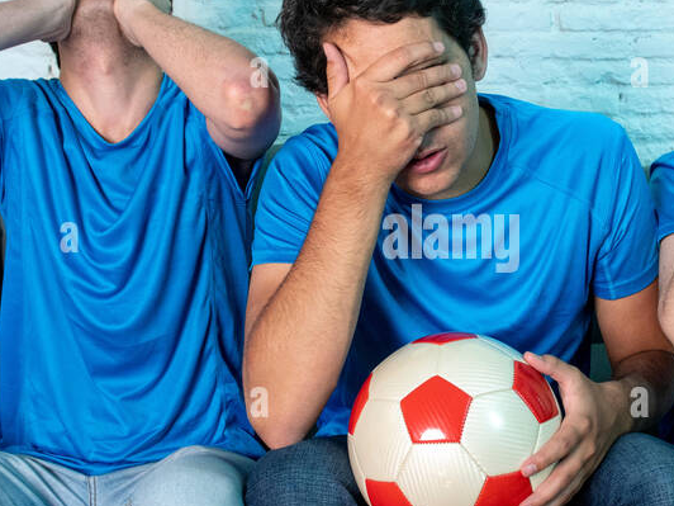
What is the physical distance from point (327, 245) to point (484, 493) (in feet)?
1.50

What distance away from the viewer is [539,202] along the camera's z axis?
5.83 ft

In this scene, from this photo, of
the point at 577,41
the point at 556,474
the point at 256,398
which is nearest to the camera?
the point at 556,474

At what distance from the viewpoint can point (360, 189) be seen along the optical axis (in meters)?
1.61

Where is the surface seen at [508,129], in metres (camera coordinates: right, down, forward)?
(0.29, -0.20, 1.83)

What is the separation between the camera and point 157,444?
1897 millimetres

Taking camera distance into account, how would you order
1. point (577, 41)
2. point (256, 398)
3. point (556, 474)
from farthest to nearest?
1. point (577, 41)
2. point (256, 398)
3. point (556, 474)

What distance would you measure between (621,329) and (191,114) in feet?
2.82

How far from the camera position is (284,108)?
271cm

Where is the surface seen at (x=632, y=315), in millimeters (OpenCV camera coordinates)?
(494, 103, 1802)

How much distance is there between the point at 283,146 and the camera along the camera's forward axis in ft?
6.38

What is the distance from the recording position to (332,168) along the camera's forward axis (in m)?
1.63

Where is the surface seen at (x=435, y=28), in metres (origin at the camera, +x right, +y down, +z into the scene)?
(0.15, -0.33, 1.66)

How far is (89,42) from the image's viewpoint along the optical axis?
208 centimetres

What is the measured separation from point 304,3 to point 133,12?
1.42 feet

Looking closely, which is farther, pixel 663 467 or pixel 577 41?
pixel 577 41

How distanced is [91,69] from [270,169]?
1.37ft

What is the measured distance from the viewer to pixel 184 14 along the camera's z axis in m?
2.73

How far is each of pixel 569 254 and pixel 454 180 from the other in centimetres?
23

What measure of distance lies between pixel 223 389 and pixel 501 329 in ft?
1.66

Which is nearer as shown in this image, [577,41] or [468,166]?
[468,166]

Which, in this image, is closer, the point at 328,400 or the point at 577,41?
the point at 328,400

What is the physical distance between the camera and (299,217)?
183 cm
